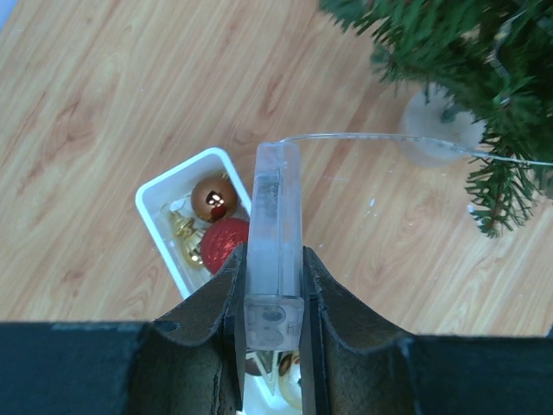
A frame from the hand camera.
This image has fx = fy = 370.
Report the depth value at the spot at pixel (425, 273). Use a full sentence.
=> The spot at pixel (425, 273) is at a depth of 38 cm.
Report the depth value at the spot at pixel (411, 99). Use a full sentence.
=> The spot at pixel (411, 99) is at a depth of 39 cm.
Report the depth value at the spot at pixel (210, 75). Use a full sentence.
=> The spot at pixel (210, 75) is at a depth of 42 cm.
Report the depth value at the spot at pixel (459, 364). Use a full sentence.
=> The spot at pixel (459, 364) is at a depth of 3 cm.
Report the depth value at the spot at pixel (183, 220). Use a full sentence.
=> The spot at pixel (183, 220) is at a depth of 38 cm.
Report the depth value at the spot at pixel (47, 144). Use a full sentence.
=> The spot at pixel (47, 144) is at a depth of 44 cm.
